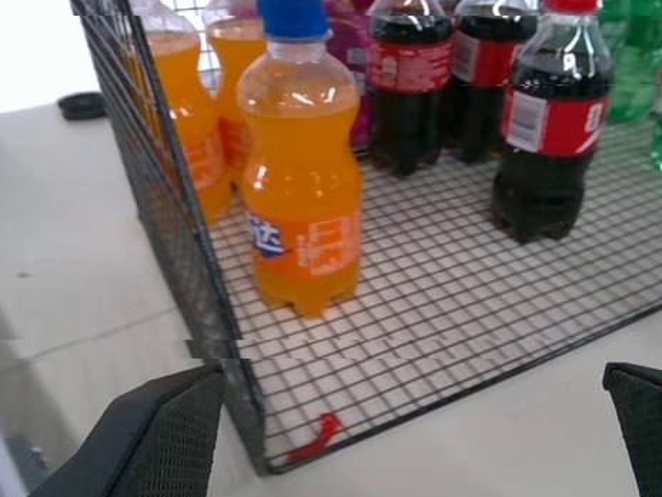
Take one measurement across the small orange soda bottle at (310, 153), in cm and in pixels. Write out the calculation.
True size ≈ 5.1 cm
Endpoints: (249, 155), (351, 152)
Apparent size = √((351 - 249)² + (155 - 152)²) = 102 px
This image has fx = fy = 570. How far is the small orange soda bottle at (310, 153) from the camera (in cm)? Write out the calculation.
Distance = focal length · true size / apparent size = 570 · 5.1 / 102 = 28.5 cm
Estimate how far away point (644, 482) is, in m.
0.092
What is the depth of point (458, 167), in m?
0.456
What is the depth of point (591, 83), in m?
0.312
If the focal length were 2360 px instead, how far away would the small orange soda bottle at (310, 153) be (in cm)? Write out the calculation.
Distance = focal length · true size / apparent size = 2360 · 5.1 / 102 = 118.0 cm
